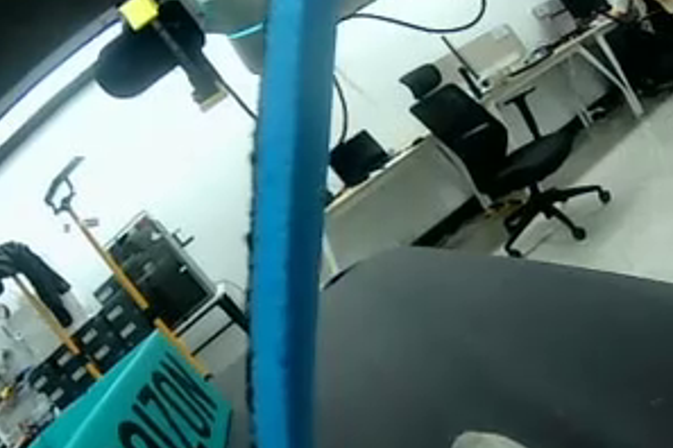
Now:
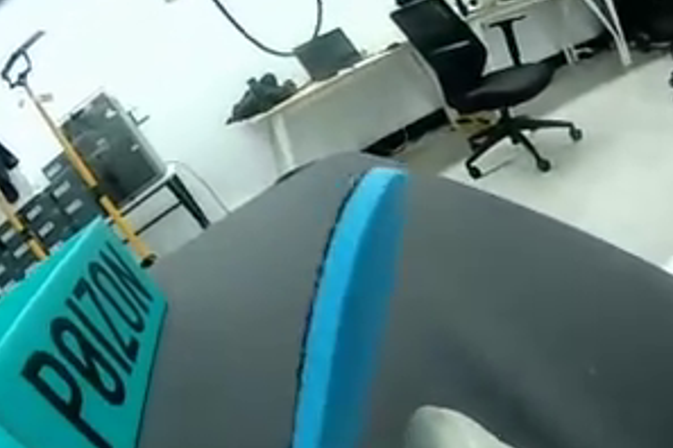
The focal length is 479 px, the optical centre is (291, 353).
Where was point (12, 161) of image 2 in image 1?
[63, 286]
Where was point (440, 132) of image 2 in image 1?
[476, 221]
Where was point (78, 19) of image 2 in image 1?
[117, 140]
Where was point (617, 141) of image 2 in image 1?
[644, 193]
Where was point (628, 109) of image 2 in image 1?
[649, 159]
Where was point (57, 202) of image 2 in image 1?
[111, 325]
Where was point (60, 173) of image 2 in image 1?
[111, 296]
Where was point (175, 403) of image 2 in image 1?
out of view
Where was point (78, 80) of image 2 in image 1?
[121, 204]
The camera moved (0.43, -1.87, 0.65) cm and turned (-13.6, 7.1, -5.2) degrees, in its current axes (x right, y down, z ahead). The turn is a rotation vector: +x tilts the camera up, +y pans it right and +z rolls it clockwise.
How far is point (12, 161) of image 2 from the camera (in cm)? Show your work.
Match in image 1: (63, 286)
Lens distortion: too large to triangulate
Depth by eye: about 216.6 cm
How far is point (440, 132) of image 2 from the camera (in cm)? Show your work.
Match in image 1: (476, 221)
Lens distortion: too large to triangulate
Depth by eye: about 297.0 cm
